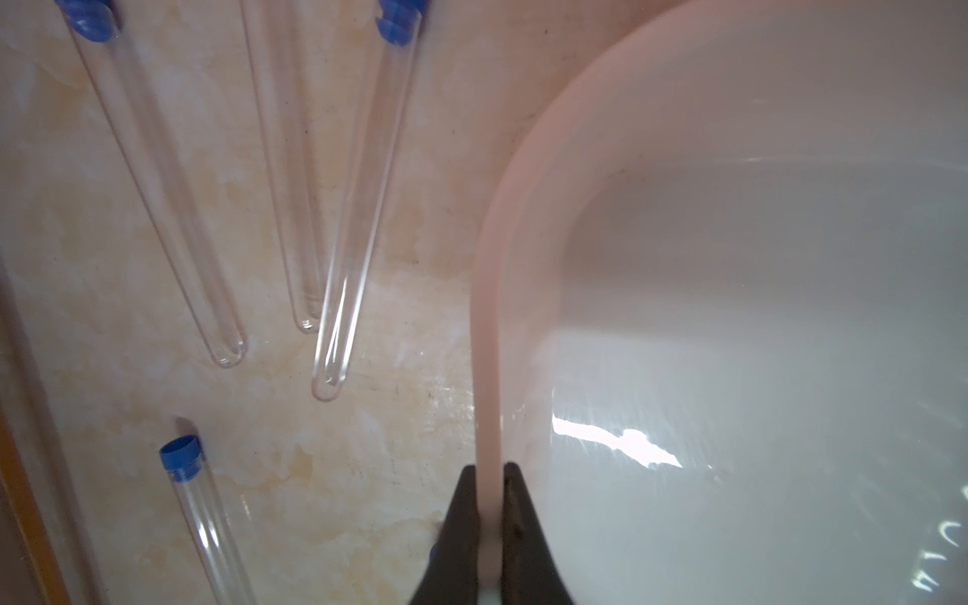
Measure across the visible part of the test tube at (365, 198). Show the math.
Real size: about 1.6 cm
Edge pixels: (344, 194), (382, 202)
Apparent size = sqrt((382 - 344)^2 + (202 - 194)^2) = 39 px
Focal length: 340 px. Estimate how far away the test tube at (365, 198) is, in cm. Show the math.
Distance from the camera = focal length * real size / apparent size = 340 * 1.6 / 39 = 13.9 cm
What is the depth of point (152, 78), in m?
0.15
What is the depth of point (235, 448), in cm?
18.9
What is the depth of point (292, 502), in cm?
18.8
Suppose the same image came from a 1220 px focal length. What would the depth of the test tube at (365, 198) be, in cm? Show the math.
Distance from the camera = focal length * real size / apparent size = 1220 * 1.6 / 39 = 50.1 cm
